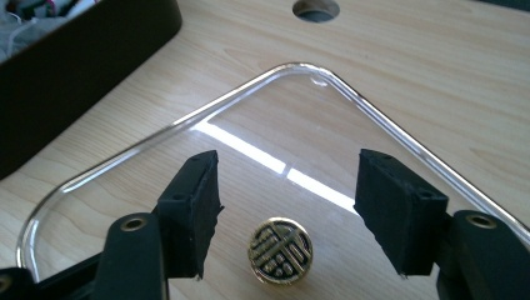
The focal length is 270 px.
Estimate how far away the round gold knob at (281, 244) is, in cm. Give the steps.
Physical span ~ 3.2 cm
Edge pixels: (276, 283), (285, 217)
Span in pixels = sqrt((285 - 276)**2 + (283 - 217)**2) = 67 px
Distance from the camera = focal length * physical span / span in pixels = 270 * 3.2 / 67 = 12.9 cm
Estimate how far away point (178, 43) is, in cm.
26.9
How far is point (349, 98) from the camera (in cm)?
22.4
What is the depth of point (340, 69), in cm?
24.1
